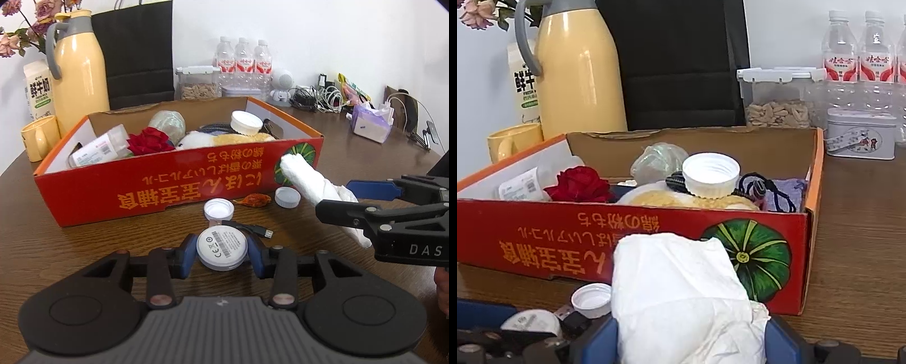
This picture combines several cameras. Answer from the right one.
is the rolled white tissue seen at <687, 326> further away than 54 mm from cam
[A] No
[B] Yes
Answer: B
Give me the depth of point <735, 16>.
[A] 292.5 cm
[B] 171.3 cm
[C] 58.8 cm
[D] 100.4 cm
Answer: C
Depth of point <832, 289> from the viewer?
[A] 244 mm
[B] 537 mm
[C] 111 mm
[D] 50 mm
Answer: A
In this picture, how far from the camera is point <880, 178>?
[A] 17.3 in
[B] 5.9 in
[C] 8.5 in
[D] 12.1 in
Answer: A
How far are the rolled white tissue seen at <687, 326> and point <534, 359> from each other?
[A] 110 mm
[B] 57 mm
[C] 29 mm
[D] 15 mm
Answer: B
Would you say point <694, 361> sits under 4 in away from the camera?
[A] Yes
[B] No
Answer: B
